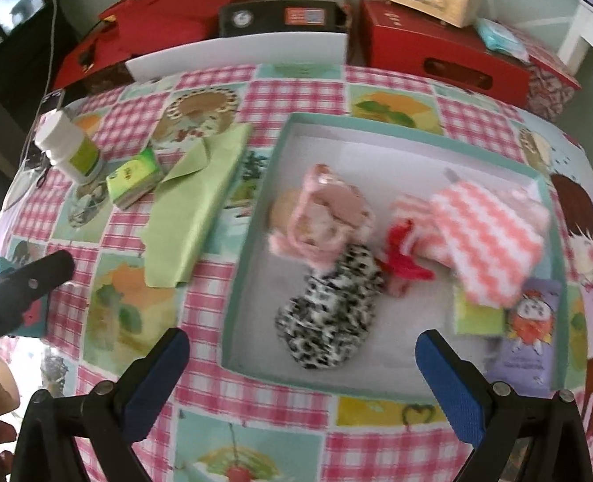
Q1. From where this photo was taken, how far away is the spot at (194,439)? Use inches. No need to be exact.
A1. 6 inches

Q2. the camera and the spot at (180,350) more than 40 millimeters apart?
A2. Yes

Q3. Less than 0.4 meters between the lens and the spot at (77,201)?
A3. Yes

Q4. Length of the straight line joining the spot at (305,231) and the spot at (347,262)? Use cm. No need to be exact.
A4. 4 centimeters

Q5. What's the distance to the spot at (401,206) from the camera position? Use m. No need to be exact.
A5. 0.21 meters

